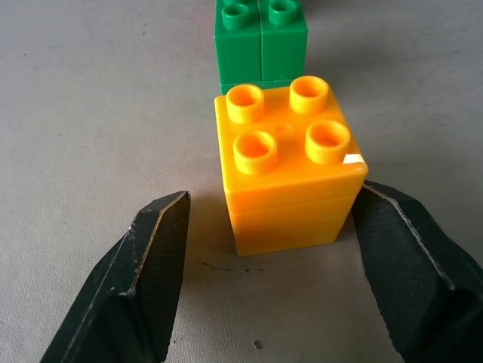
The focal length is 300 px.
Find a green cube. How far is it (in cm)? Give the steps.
Location: (237, 26)
Opposite edges: (214, 42), (259, 40)
Apparent size = sqrt((259 - 214)^2 + (42 - 40)^2) = 45 px
True size ≈ 1.6 cm
Distance = focal length * true size / apparent size = 300 * 1.6 / 45 = 10.7 cm
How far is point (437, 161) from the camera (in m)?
0.10
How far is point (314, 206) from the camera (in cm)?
7.7
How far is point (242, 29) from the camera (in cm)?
10.1
